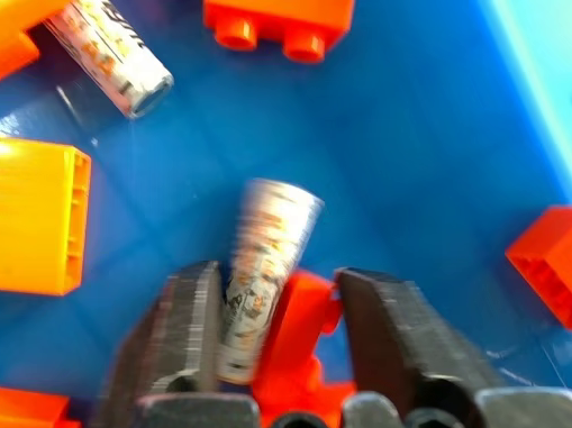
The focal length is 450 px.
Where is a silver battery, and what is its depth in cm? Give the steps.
Position in the image: (91, 28)
Edges: (88, 73), (135, 33)
Size in the image = √((135 − 88)² + (73 − 33)²) = 62 px
Physical size ≈ 1.3 cm
Depth = focal length × physical size ÷ size in the image = 450 × 1.3 ÷ 62 = 9.4 cm
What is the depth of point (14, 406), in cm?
9.4
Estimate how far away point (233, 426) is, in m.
0.053
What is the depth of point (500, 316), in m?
0.111
